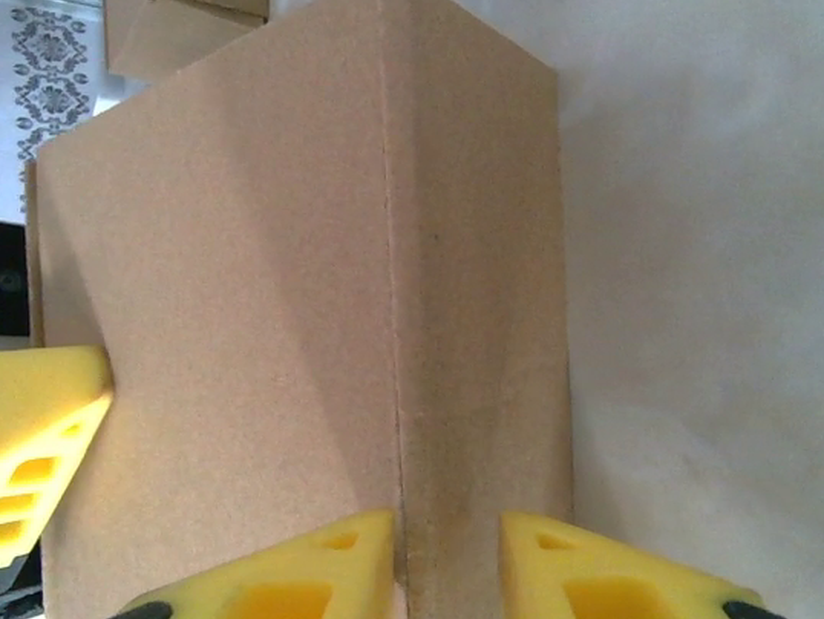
Prompt: Relative to the TCP, is the brown paper box near x=305, y=238 off to the right?
[A] No
[B] Yes
Response: A

Prompt: how far forward must the claw go to be level with the brown paper box near x=305, y=238
[A] 2 cm
[B] 8 cm
[C] 1 cm
[D] 4 cm
Response: D

